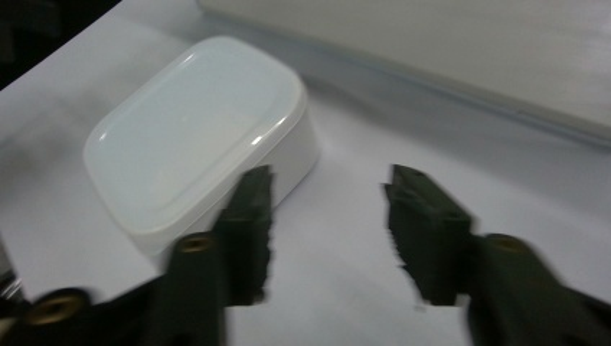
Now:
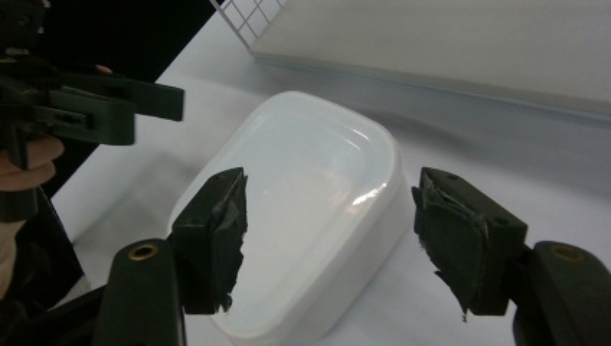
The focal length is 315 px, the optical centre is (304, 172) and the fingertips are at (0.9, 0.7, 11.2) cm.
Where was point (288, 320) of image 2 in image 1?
[183, 222]
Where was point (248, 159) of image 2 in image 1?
[174, 90]
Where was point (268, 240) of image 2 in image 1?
[178, 157]
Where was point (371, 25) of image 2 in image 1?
out of view
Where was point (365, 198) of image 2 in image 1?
[266, 128]
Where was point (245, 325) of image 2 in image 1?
[142, 222]
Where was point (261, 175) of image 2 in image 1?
[184, 104]
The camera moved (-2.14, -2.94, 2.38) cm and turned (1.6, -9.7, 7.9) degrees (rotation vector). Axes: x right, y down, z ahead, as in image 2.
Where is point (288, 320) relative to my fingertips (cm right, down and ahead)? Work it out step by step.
Same point in image 1: (183, 222)
Lens distortion: small
Without the rotation = (183, 222) rotated by (-1.6, 9.7, -7.9) degrees = (248, 240)
Disparity in y = 240 - 320 = -80 px
Pixels from centre = 240 - 172 = 68 px
Depth = (focal length × move down - pixels from centre × move ahead) / disparity = (315 × (-2.94) - 68 × 2.38) / (-80) = (-926.1 - 161.84) / (-80) = -1087.94 / (-80) = 13.6 cm
Right of the camera = (x - centre x) × depth / focal length = (288 - 304) × 13.6 / 315 = -0.7 cm
Down from the camera = (y - centre y) × depth / focal length = (320 - 172) × 13.6 / 315 = 6.4 cm
From the fingertips = (right, down, depth) - fingertips = (-0.7, 6.4, 13.6) - (0.9, 0.7, 11.2) = (-1.6, 5.7, 2.4) cm
Is that point where the fingertips would close? no
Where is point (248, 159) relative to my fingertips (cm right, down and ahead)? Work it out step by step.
Same point in image 1: (174, 90)
Lens distortion: small
Without the rotation = (174, 90) rotated by (-1.6, 9.7, -7.9) degrees = (225, 117)
Disparity in y = 117 - 159 = -42 px
Pixels from centre = 117 - 172 = -55 px
Depth = (focal length × move down - pixels from centre × move ahead) / disparity = (315 × (-2.94) - (-55) × 2.38) / (-42) = (-926.1 - (-130.9)) / (-42) = -795.2 / (-42) = 18.9 cm
Right of the camera = (x - centre x) × depth / focal length = (248 - 304) × 18.9 / 315 = -3.4 cm
Down from the camera = (y - centre y) × depth / focal length = (159 - 172) × 18.9 / 315 = -0.8 cm
From the fingertips = (right, down, depth) - fingertips = (-3.4, -0.8, 18.9) - (0.9, 0.7, 11.2) = (-4.3, -1.5, 7.7) cm
Is that point where the fingertips would close? no
